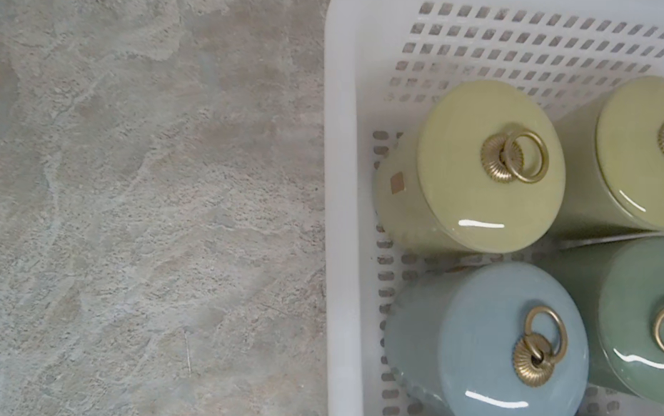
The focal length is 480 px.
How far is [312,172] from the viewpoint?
304 mm

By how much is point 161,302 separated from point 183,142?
88 mm

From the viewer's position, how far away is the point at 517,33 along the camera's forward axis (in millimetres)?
252

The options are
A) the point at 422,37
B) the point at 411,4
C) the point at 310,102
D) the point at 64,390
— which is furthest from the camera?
the point at 310,102

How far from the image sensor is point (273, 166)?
0.984 ft

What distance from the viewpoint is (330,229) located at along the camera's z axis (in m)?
0.198

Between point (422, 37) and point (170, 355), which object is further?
point (170, 355)

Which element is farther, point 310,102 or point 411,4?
point 310,102

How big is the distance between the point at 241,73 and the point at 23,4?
0.126m

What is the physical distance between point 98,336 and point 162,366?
0.122 ft

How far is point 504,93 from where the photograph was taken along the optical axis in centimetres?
22.5

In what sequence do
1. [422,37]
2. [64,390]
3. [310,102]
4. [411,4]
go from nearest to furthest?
[411,4] → [422,37] → [64,390] → [310,102]

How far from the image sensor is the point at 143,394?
27.3 cm

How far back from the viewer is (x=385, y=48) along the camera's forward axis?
248 millimetres

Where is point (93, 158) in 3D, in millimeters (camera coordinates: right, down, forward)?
(-135, -27, 285)

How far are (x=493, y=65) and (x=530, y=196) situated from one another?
3.64 inches

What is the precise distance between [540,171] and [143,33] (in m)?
0.241

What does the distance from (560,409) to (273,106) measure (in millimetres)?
222

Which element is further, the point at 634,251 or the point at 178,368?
the point at 178,368

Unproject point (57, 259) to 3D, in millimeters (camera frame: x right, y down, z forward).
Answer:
(-149, 26, 276)

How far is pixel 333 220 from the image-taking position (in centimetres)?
19.9

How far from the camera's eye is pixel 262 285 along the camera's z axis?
0.290 metres

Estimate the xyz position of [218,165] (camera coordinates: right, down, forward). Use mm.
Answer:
(-67, -24, 295)
